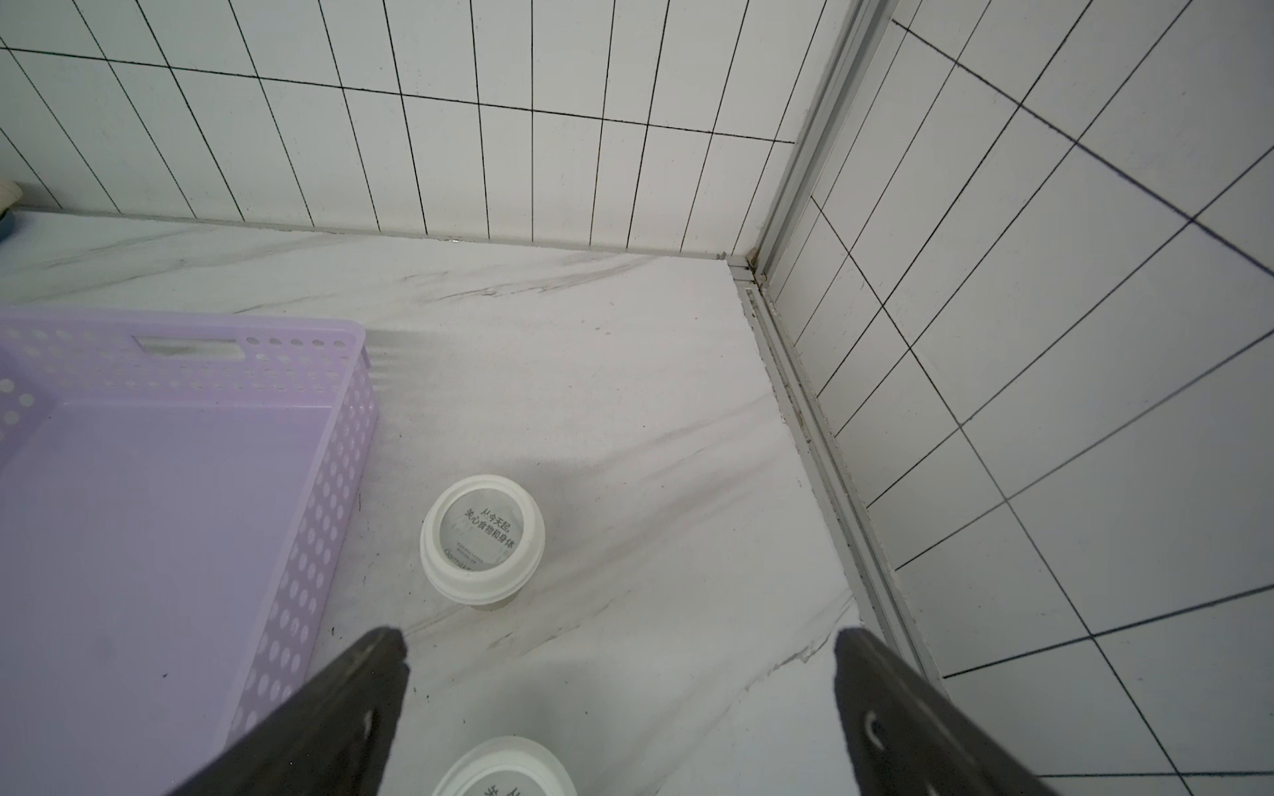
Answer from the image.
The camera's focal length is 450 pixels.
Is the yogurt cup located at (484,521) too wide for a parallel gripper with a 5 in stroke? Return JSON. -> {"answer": false}
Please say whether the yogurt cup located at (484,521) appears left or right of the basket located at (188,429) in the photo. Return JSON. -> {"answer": "right"}
